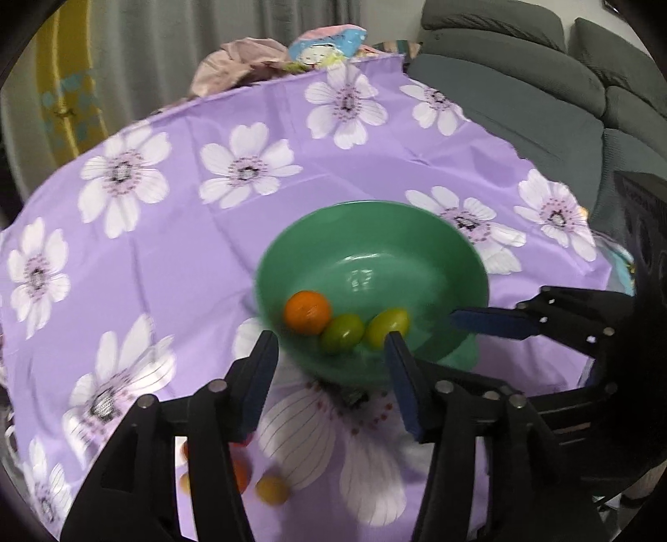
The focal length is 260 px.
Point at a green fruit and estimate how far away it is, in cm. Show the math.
Position in the image: (394, 319)
Edges: (364, 339), (408, 317)
Size in the image = √((408 − 364)² + (339 − 317)²) = 49 px
Actual size ≈ 4.5 cm
Depth = focal length × actual size / size in the image = 260 × 4.5 / 49 = 23.9 cm
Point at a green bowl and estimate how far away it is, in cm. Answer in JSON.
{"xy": [371, 257], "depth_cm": 30.6}
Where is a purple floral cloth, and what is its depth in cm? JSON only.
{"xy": [130, 258], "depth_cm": 35.1}
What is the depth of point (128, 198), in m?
0.381
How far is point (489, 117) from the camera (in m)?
0.483
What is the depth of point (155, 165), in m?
0.402
